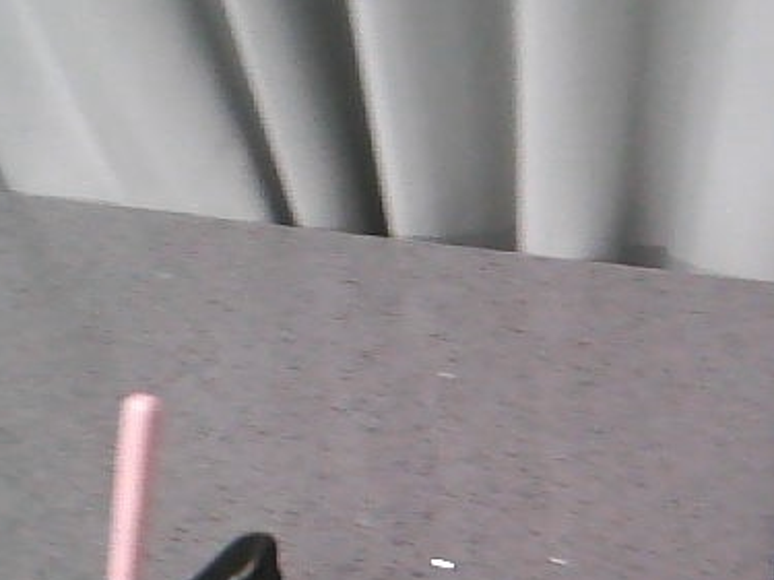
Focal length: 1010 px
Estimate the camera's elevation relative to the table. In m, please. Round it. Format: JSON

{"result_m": 0.39}

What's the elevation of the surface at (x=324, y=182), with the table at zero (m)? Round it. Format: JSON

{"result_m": 0.04}

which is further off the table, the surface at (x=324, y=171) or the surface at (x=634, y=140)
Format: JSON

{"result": "surface at (x=634, y=140)"}

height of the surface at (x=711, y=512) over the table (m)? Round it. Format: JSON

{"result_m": 0.00}

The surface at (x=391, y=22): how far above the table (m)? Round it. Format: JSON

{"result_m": 0.15}

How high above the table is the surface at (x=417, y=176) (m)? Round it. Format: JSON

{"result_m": 0.05}

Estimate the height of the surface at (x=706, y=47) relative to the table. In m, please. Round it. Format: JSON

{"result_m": 0.13}

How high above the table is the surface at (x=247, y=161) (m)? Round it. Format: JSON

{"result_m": 0.05}

